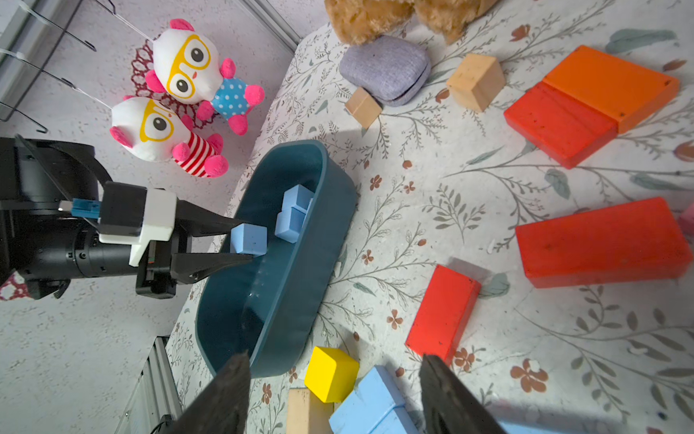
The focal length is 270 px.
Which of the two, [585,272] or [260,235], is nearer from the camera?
[585,272]

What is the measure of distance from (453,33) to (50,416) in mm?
886

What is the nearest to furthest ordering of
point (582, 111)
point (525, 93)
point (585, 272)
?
point (585, 272) < point (582, 111) < point (525, 93)

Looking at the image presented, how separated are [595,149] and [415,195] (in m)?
0.124

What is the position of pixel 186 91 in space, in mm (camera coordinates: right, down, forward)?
(-305, -222, 493)

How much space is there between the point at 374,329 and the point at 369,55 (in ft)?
0.940

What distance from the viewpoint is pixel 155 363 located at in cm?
53.2

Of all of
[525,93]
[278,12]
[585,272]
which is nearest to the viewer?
[585,272]

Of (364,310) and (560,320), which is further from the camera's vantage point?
(364,310)

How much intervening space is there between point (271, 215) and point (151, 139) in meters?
0.261

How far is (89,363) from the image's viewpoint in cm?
51.0

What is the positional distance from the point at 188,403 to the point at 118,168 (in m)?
0.419

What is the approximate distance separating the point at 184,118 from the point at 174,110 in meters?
0.037

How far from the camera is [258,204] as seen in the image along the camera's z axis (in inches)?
14.73

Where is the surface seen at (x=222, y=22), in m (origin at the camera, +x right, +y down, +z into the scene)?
(-0.275, -0.398, 0.577)

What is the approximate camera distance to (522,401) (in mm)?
156

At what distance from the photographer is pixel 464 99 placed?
9.52 inches

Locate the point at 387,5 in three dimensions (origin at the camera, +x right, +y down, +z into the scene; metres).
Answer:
(0.042, -0.211, 0.290)

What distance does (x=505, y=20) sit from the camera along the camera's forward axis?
25.9cm

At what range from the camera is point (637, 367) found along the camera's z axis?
13.4 centimetres

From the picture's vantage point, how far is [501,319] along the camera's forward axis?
176mm

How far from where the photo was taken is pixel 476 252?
20.1cm

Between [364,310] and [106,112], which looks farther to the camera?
[106,112]
